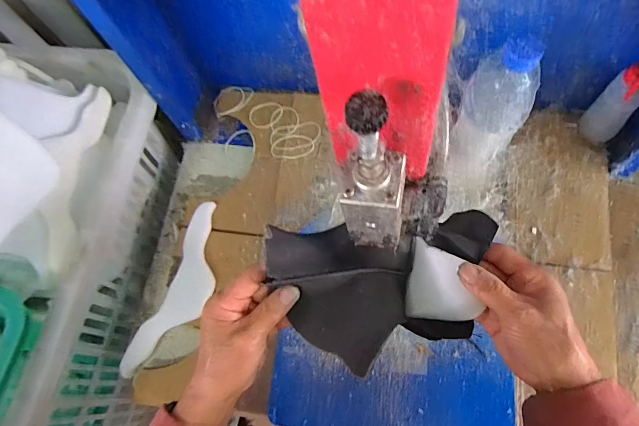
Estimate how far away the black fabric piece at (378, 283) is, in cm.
34.1
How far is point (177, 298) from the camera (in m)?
0.527
